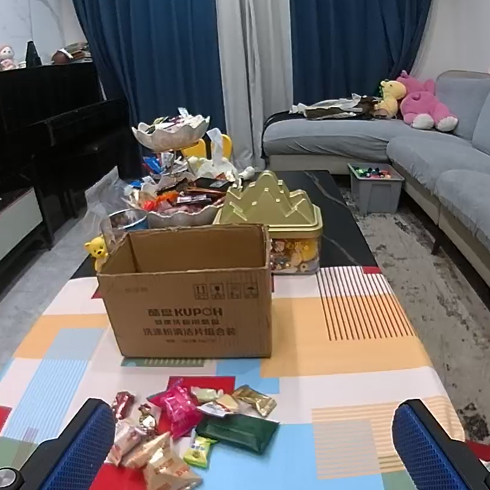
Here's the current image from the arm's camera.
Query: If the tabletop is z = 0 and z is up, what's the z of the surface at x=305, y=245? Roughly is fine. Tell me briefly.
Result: The surface at x=305, y=245 is 66 millimetres above the tabletop.
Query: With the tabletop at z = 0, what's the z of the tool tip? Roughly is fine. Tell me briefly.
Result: The tool tip's height over the tabletop is 278 millimetres.
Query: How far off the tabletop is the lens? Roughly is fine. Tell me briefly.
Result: The camera is 381 millimetres above the tabletop.
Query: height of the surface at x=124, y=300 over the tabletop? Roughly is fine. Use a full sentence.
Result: Relative to the tabletop, the height of the surface at x=124, y=300 is 118 millimetres.
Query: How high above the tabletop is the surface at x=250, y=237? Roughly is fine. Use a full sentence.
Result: Measured up from the tabletop, the surface at x=250, y=237 is at 131 millimetres.
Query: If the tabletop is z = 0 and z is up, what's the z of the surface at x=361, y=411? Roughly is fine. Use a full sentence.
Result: Relative to the tabletop, the height of the surface at x=361, y=411 is 0 millimetres.
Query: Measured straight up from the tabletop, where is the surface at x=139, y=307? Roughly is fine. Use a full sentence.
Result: Relative to the tabletop, the height of the surface at x=139, y=307 is 105 millimetres.
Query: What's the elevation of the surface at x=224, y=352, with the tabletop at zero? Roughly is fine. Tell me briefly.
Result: The surface at x=224, y=352 is 20 millimetres above the tabletop.
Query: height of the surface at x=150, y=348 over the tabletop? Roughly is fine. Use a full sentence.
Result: Measured up from the tabletop, the surface at x=150, y=348 is at 28 millimetres.
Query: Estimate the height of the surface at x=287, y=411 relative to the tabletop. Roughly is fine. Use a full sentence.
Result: Measured up from the tabletop, the surface at x=287, y=411 is at 0 millimetres.
